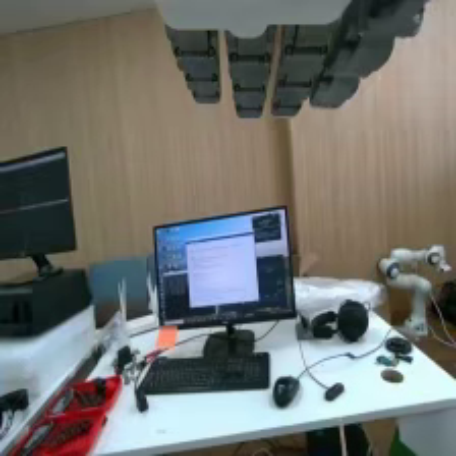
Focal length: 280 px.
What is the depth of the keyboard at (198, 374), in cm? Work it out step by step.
Actual size ~ 42.4 cm
Edge pixels: (145, 378), (269, 370)
Apparent size = sqrt((269 - 145)**2 + (378 - 370)**2) = 124 px
Distance = focal length * actual size / apparent size = 280 * 42.4 / 124 = 95.7 cm
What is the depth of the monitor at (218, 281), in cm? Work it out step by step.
Actual size ~ 52.2 cm
Edge pixels: (157, 286), (291, 276)
Apparent size = sqrt((291 - 157)**2 + (286 - 276)**2) = 134 px
Distance = focal length * actual size / apparent size = 280 * 52.2 / 134 = 109.1 cm
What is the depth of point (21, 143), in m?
2.624
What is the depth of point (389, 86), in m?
2.446
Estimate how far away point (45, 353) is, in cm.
100.6
